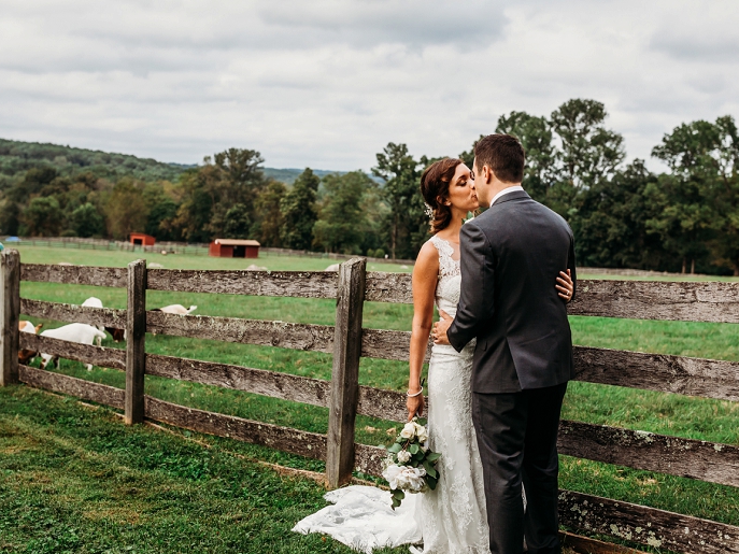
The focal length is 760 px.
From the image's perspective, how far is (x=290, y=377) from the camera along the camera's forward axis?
596 cm

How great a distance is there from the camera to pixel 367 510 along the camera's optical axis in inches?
191

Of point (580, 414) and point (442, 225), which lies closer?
point (442, 225)

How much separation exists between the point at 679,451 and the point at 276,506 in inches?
101

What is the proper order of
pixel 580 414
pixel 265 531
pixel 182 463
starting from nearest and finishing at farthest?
1. pixel 265 531
2. pixel 182 463
3. pixel 580 414

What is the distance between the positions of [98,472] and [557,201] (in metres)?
67.4

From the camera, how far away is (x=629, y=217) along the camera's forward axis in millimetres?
67140

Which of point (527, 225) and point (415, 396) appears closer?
point (527, 225)

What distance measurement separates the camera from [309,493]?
5.31 metres

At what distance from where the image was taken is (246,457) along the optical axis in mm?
6117

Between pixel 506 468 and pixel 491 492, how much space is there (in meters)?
0.17

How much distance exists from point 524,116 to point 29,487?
239 feet

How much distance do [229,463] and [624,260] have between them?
215 ft

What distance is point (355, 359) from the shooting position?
546 cm

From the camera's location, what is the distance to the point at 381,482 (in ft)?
17.8

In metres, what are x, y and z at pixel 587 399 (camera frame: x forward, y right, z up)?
(8.88, 2.54, -1.43)

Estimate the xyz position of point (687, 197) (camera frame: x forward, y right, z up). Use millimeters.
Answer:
(65304, 26814, 6661)

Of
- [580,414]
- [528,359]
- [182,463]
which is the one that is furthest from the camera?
[580,414]

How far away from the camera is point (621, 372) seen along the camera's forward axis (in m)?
4.35

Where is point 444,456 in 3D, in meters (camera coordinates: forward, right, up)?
(4.28, 0.43, -1.02)

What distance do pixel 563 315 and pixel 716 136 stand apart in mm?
67887

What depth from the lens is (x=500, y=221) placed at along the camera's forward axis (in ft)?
12.7

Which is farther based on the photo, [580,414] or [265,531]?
[580,414]
